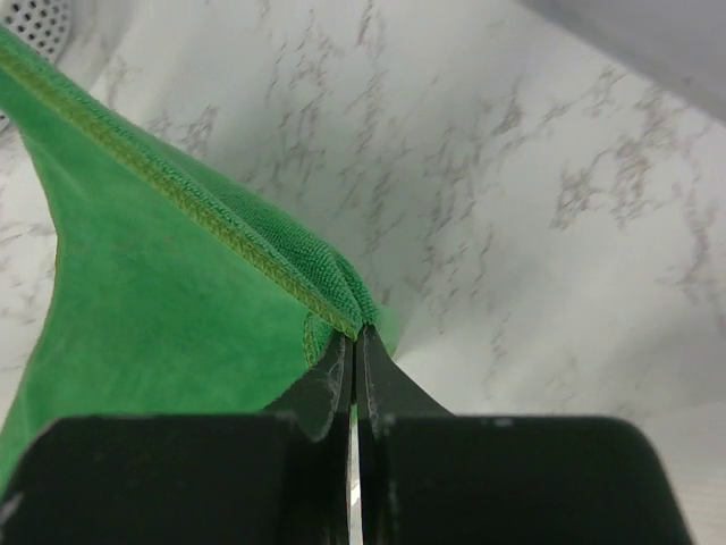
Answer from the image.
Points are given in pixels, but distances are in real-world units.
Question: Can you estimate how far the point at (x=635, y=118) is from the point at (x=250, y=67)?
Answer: 0.328 meters

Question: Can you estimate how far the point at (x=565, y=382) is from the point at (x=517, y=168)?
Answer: 0.172 meters

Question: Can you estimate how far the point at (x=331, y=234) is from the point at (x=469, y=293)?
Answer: 0.124 meters

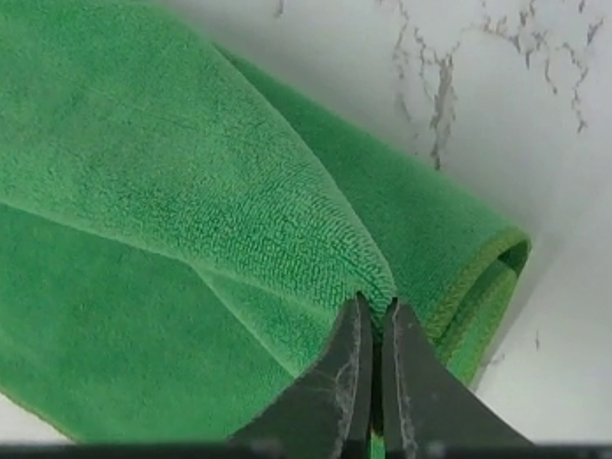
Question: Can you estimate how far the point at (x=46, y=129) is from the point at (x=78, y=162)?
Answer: 0.019 meters

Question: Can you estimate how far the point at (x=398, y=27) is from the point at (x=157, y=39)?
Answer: 0.090 meters

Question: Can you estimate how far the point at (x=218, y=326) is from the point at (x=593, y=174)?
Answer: 0.150 meters

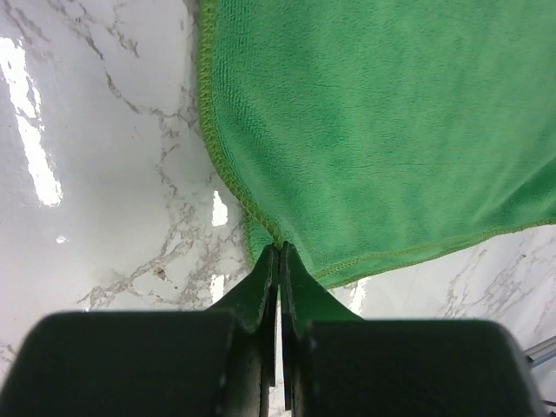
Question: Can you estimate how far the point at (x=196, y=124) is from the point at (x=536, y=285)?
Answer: 0.471 meters

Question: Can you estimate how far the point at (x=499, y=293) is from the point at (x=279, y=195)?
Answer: 0.340 meters

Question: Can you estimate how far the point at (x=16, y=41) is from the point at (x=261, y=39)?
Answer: 0.084 meters

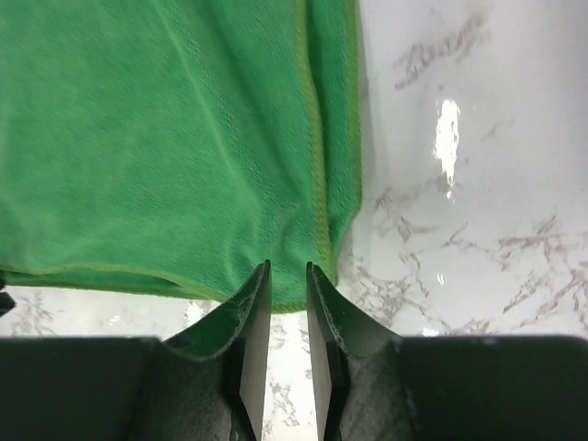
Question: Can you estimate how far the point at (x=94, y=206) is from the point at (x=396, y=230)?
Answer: 0.174 meters

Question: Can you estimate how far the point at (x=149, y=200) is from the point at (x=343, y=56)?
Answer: 0.127 meters

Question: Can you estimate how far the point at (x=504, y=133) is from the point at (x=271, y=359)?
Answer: 0.186 meters

